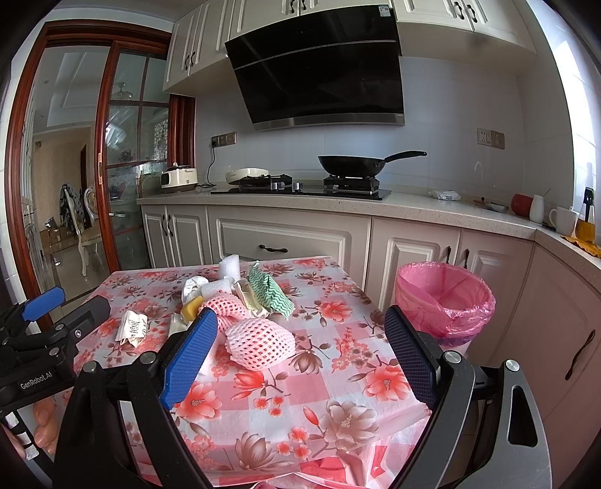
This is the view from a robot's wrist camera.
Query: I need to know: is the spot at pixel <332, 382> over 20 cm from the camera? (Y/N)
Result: Y
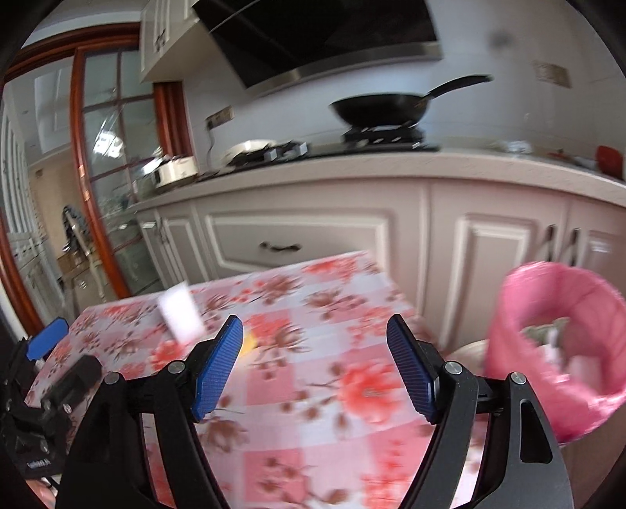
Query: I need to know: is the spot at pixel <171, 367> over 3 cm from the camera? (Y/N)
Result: Y
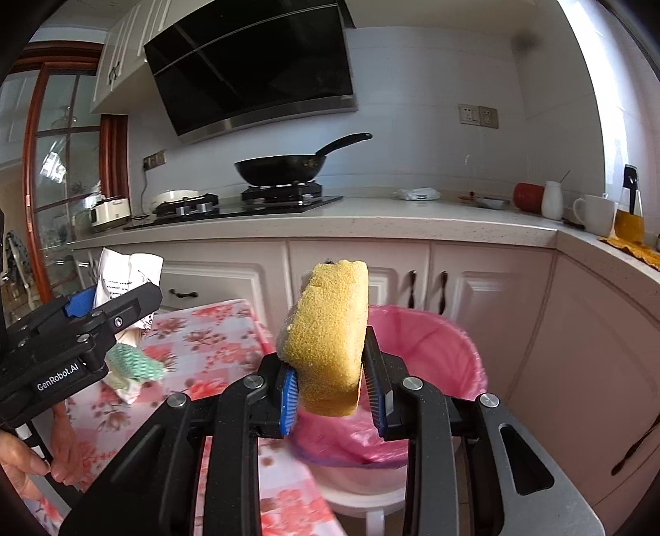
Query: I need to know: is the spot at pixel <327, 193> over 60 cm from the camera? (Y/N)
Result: Y
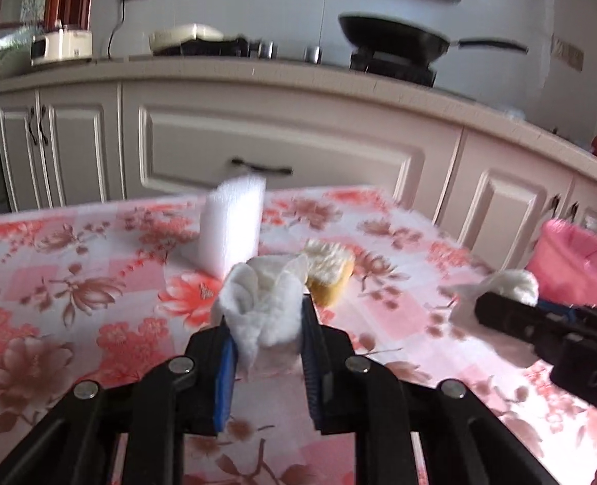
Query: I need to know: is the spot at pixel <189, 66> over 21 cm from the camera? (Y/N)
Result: Y
